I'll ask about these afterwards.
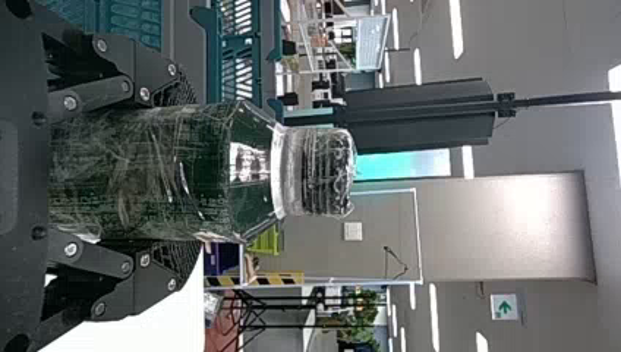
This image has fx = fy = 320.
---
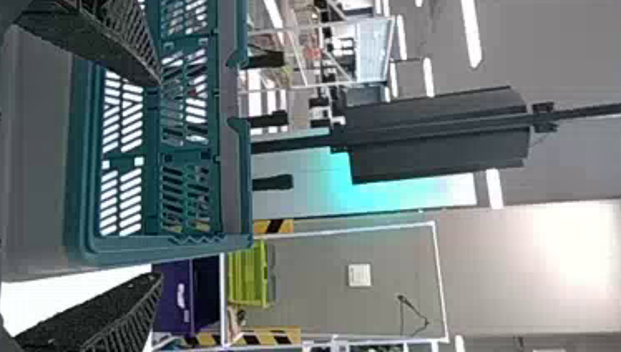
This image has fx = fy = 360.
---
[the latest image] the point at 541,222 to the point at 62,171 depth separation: 6ft
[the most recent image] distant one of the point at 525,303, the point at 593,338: The point at 593,338
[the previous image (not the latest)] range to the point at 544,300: 8ft
